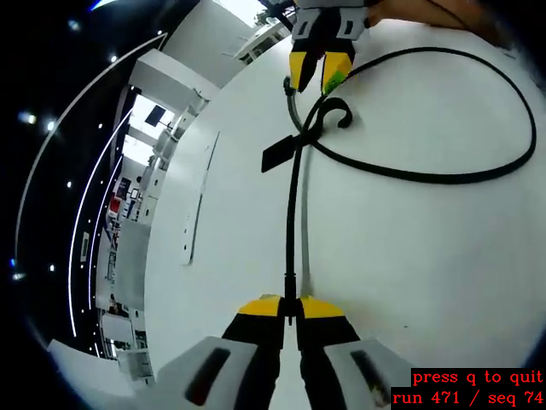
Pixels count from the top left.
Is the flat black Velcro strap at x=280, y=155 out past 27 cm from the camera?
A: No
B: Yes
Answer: A
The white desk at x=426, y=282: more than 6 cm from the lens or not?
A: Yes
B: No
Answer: A
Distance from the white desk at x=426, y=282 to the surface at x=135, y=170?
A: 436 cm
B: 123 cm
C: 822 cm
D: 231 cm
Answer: C
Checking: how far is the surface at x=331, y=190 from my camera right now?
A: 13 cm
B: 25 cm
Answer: A
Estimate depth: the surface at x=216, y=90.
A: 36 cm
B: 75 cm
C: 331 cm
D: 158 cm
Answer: C
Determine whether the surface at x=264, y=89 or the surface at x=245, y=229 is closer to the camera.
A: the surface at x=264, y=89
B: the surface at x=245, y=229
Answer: B
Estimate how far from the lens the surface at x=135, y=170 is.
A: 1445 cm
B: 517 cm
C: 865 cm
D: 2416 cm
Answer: B
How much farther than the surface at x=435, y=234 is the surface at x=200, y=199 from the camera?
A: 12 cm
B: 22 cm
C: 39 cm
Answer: B
